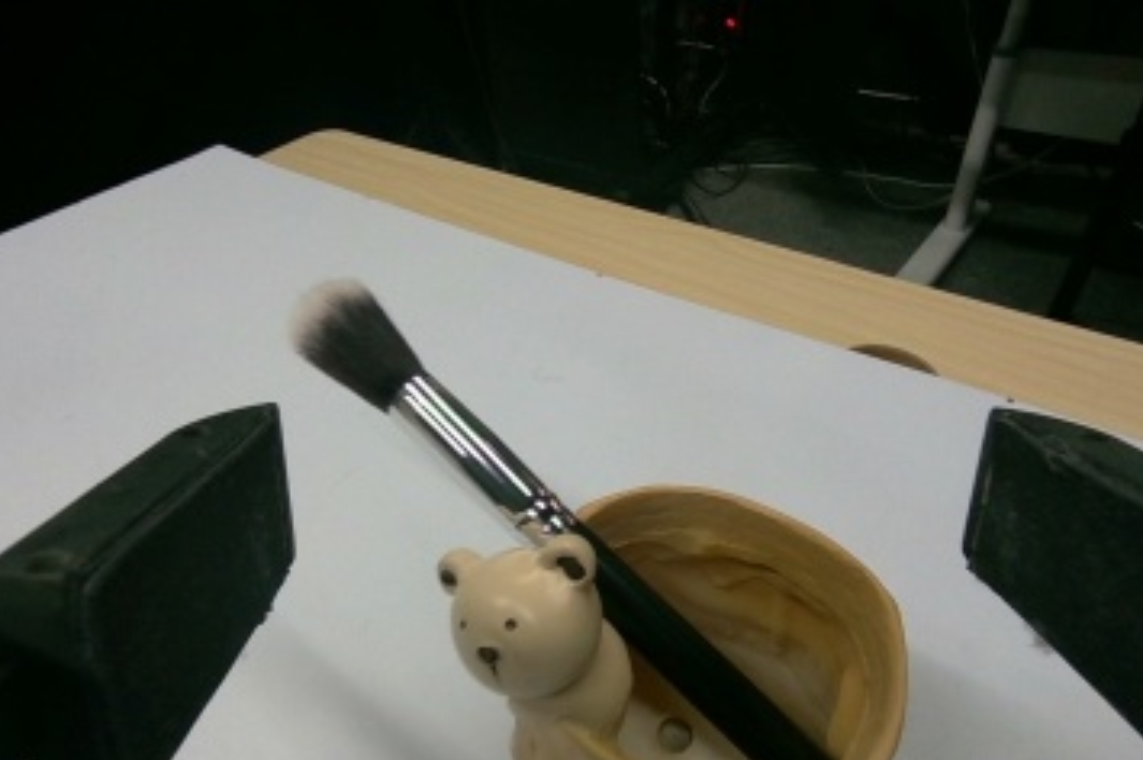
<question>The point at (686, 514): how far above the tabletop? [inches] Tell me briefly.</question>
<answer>Its height is 2.9 inches.</answer>
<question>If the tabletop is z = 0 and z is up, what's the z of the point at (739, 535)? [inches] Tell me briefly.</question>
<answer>It's 2.7 inches up.</answer>
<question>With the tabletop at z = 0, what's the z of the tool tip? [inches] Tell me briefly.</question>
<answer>The tips are 4.9 inches up.</answer>
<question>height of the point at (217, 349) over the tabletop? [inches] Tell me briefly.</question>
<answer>It's 0.0 inches up.</answer>
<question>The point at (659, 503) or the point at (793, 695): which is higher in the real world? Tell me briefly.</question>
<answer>It's the point at (659, 503).</answer>
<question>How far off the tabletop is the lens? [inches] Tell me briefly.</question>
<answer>The camera is at 8.1 inches.</answer>
